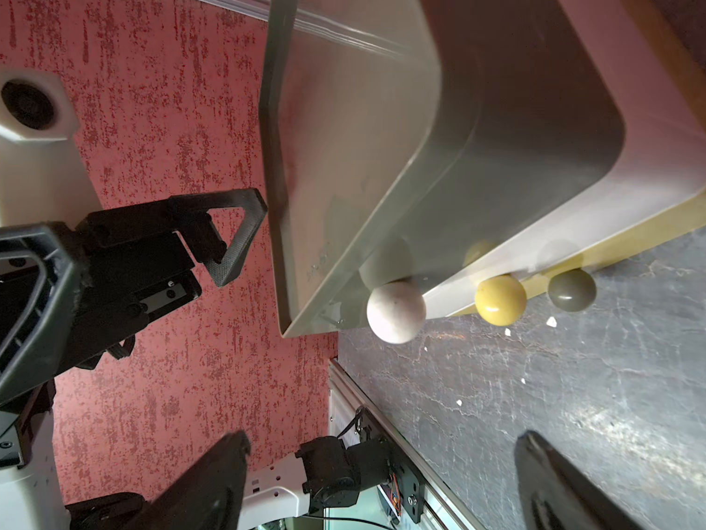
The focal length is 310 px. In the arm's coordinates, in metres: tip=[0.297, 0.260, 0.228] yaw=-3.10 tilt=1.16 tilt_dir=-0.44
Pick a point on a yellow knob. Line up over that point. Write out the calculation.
Yellow knob: at (500, 299)
Spot straight below the gripper: (696, 360)
Offset right in the picture ≈ -0.044 m
Offset up in the picture ≈ 0.035 m
Picture right, in the arm's axes = (cos(yaw), sin(yaw)) = (cos(-3.10), sin(-3.10)) = (-0.999, -0.042)
Picture up, in the arm's axes = (-sin(yaw), cos(yaw)) = (0.042, -0.999)
Move = offset right × picture right + offset up × picture up = -0.044 × (-0.999, -0.042) + 0.035 × (0.042, -0.999) = (0.045, -0.033) m
Target = tip + move = (0.297, 0.260) + (0.045, -0.033) = (0.342, 0.227) m
Distance to move = √(0.045² + (-0.033)²) = 0.056 m
Lined up before moving (within 0.02 m)? 0.056 ≥ 0.02, so no
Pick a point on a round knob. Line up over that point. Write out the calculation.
Round knob: at (571, 288)
Spot straight below the gripper: (696, 360)
Offset right in the picture ≈ -0.047 m
Offset up in the picture ≈ 0.039 m
Picture right, in the arm's axes = (cos(yaw), sin(yaw)) = (cos(-3.10), sin(-3.10)) = (-0.999, -0.042)
Picture up, in the arm's axes = (-sin(yaw), cos(yaw)) = (0.042, -0.999)
Move = offset right × picture right + offset up × picture up = -0.047 × (-0.999, -0.042) + 0.039 × (0.042, -0.999) = (0.049, -0.037) m
Target = tip + move = (0.297, 0.260) + (0.049, -0.037) = (0.346, 0.223) m
Distance to move = √(0.049² + (-0.037)²) = 0.061 m
Lined up before moving (within 0.02 m)? 0.061 ≥ 0.02, so no
